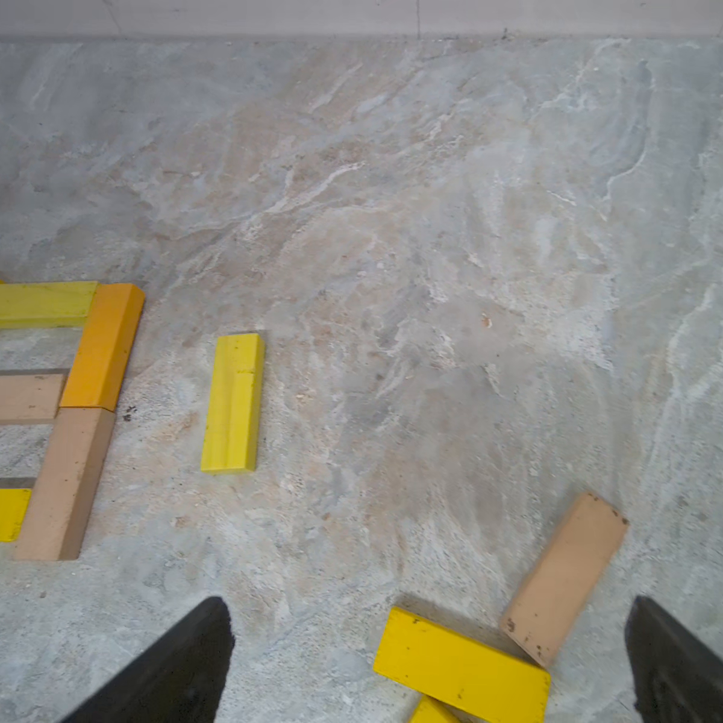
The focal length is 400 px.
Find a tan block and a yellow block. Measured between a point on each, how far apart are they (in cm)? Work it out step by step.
Tan block: at (537, 621), depth ~ 22.4 cm
Yellow block: at (429, 658), depth ~ 22.1 cm
Offset across the image ~ 6.2 cm
Depth offset = 22.4 - 22.1 = 0.3 cm
Straight-line distance = sqrt(offset across the image**2 + depth offset**2) = sqrt(6.2**2 + 0.3**2) = 6.2 cm
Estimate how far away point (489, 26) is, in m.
0.41
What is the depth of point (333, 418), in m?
0.28
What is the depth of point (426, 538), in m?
0.25
